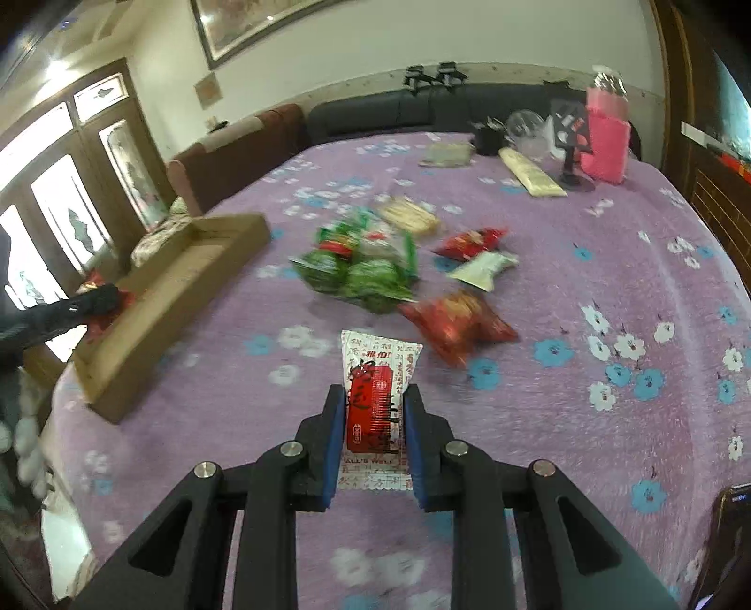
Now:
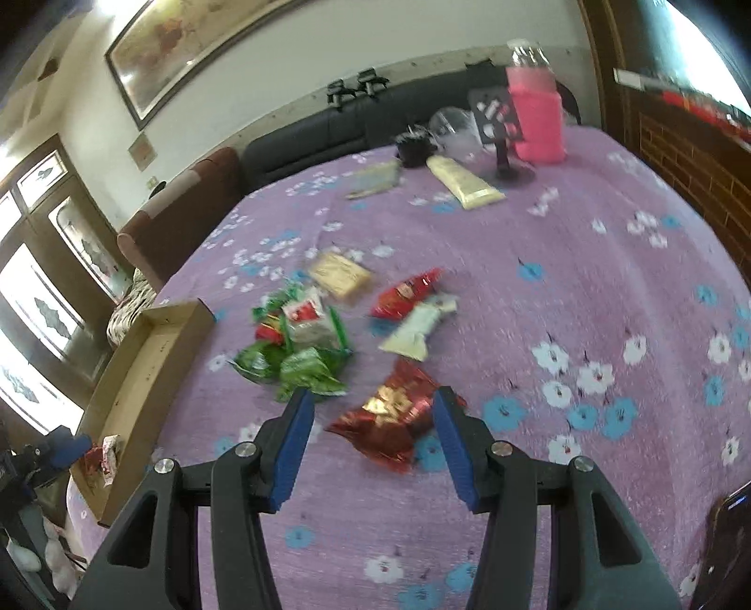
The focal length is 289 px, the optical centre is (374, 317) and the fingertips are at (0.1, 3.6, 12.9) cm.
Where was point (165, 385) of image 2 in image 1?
[203, 288]
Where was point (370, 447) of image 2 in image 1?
[435, 341]
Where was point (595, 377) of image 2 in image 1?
[630, 346]
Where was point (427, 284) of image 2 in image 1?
[495, 238]
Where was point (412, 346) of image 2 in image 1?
[479, 279]
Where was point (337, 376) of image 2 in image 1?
[407, 287]
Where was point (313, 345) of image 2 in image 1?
[386, 259]
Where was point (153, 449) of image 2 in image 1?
[174, 343]
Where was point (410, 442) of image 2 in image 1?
[468, 351]
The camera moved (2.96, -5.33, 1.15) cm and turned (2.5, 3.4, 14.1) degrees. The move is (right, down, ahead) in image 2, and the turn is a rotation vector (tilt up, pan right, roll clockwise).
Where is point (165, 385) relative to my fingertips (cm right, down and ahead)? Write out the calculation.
In image 1: (203, 288)
Lens distortion: too large to triangulate
Estimated depth ≈ 24.4 cm
Right of the camera ≈ -22.3 cm
Down from the camera ≈ 7.3 cm
From the fingertips = (right, down, depth) - fingertips = (-22.3, 7.3, 24.4) - (0.1, 3.6, 12.9) = (-22.4, 3.7, 11.5) cm
Between the fingers? no
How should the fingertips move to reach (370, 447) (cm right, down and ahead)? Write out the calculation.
In image 1: (435, 341)
Lens distortion: too large to triangulate
Estimated depth ≈ 15.0 cm
Right of the camera ≈ -0.2 cm
Down from the camera ≈ 7.3 cm
From the fingertips = (right, down, depth) - fingertips = (-0.2, 7.3, 15.0) - (0.1, 3.6, 12.9) = (-0.3, 3.7, 2.1) cm
Between the fingers? no
